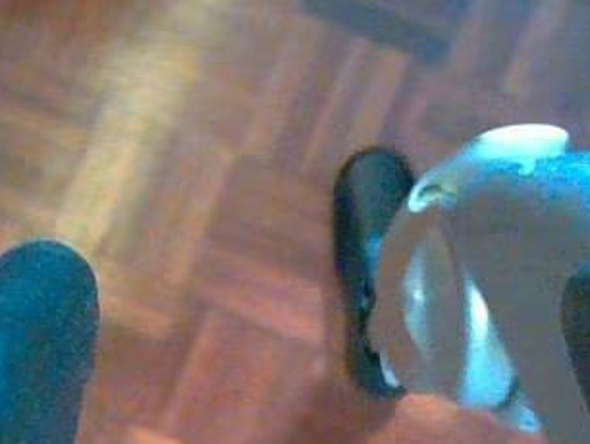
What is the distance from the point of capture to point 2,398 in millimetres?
65

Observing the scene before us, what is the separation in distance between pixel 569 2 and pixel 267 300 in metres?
0.339

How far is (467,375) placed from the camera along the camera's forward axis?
0.294 meters

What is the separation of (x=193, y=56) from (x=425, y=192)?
1.136 ft

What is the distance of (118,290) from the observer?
0.644 m

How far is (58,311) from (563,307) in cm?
6.8

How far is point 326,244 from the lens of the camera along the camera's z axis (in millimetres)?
635

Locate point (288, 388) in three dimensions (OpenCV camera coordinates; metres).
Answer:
(-0.008, 0.141, 0.648)

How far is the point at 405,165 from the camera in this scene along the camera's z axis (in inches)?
24.18

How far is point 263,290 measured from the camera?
2.100 ft

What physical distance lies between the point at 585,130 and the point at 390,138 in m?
0.156

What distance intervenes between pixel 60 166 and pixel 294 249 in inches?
8.09

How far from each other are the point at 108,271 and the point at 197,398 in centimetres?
13.2

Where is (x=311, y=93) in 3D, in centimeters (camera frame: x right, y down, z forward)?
(1.1, -10.3, 62.8)

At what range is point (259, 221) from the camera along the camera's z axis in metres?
0.635

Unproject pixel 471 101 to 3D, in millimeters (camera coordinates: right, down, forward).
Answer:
(139, -96, 625)

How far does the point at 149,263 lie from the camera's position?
2.102ft

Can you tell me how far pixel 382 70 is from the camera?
0.626 meters
